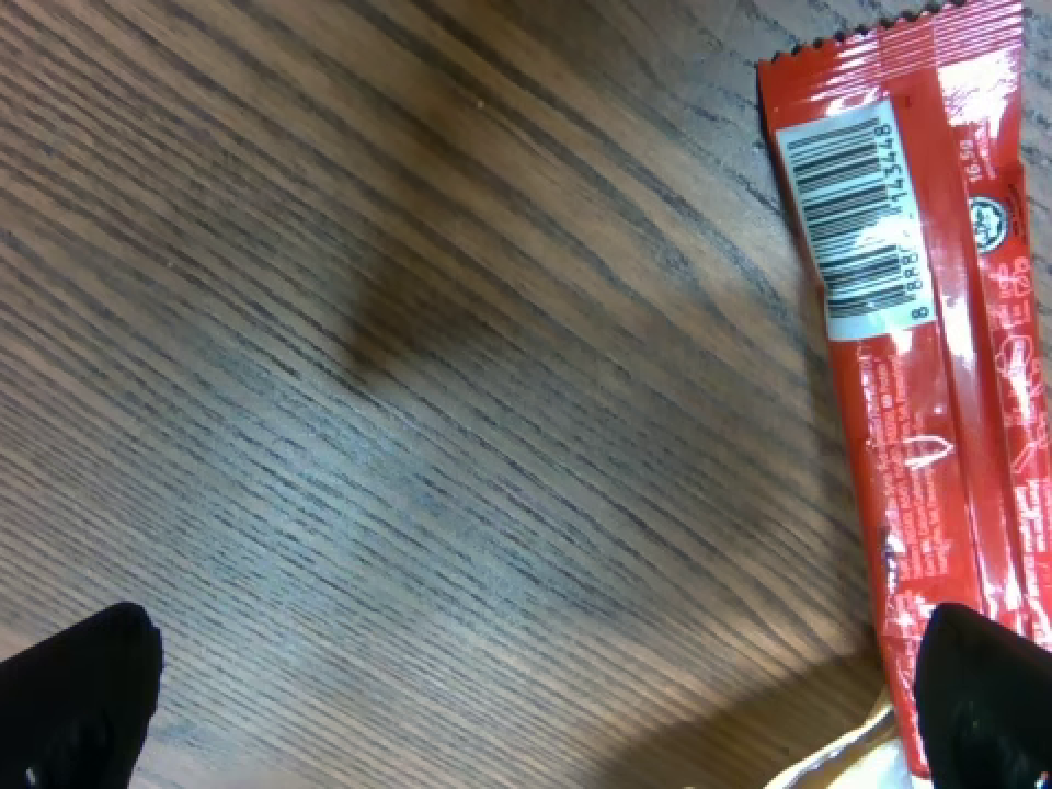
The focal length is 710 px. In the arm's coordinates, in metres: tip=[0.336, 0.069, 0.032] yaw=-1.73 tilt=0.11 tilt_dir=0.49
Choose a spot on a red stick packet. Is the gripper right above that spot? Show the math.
Red stick packet: pixel (888, 99)
Going straight down, the gripper lands at: (538, 496)
Error right in the image ~ 0.050 m
Error up in the image ~ 0.069 m
Image right, in the arm's axes = (cos(yaw), sin(yaw)) = (cos(-1.73), sin(-1.73)) = (-0.159, -0.987)
Image up, in the arm's axes = (-sin(yaw), cos(yaw)) = (0.987, -0.159)
Move = error right * image right + error up * image up = 0.050 * (-0.159, -0.987) + 0.069 * (0.987, -0.159) = (0.060, -0.060) m
Goal = tip + move = (0.336, 0.069) + (0.060, -0.060) = (0.396, 0.009) m
Length of the move = sqrt(0.060**2 + (-0.060)**2) = 0.085 m
Lined up (within 0.02 m)? 0.085 >= 0.02, so no
